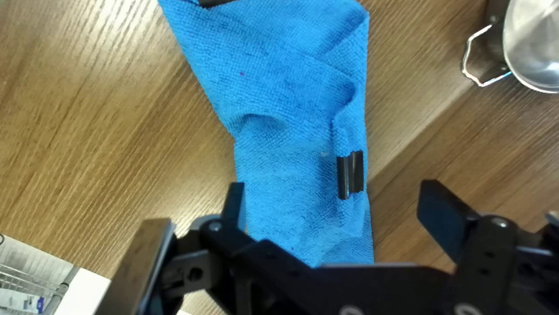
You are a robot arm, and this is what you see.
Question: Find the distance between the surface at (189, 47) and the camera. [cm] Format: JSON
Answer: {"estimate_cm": 19.6}

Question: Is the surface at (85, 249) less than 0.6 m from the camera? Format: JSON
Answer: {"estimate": true}

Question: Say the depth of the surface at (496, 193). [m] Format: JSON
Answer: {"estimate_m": 0.277}

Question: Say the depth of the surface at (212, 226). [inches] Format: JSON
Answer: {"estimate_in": 4.4}

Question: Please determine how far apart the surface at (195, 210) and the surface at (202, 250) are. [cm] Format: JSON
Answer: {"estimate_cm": 16.2}

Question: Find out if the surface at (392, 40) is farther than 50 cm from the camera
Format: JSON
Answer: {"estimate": false}

